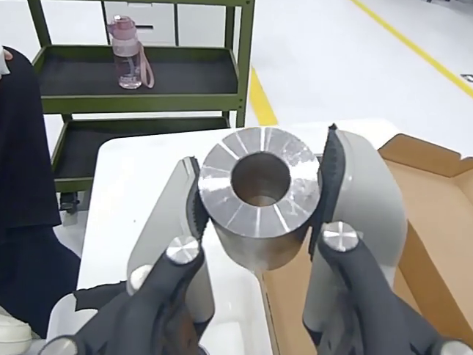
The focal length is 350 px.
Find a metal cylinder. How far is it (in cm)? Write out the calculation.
Position in the image: (261, 229)
Endpoints: (212, 220), (318, 171)
Apparent size = sqrt((318 - 212)**2 + (220 - 171)**2) = 117 px
Real size ~ 3.6 cm
Distance from the camera = focal length * real size / apparent size = 350 * 3.6 / 117 = 10.8 cm
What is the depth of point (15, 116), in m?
0.603
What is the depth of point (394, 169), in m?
0.560
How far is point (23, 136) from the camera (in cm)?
61.0
